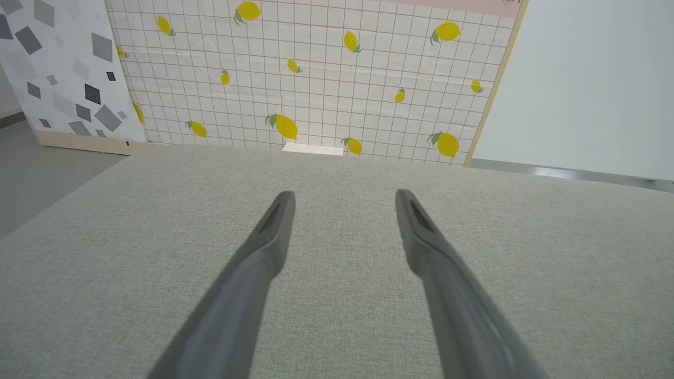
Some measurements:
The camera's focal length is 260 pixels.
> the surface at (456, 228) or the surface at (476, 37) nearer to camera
the surface at (456, 228)
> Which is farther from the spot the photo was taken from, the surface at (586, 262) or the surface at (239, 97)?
the surface at (239, 97)
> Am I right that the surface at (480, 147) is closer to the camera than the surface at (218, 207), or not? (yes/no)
no
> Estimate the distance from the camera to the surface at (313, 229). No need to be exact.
11 in
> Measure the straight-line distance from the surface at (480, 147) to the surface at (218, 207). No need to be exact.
44 in
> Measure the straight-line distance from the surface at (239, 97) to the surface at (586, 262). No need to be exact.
37 in
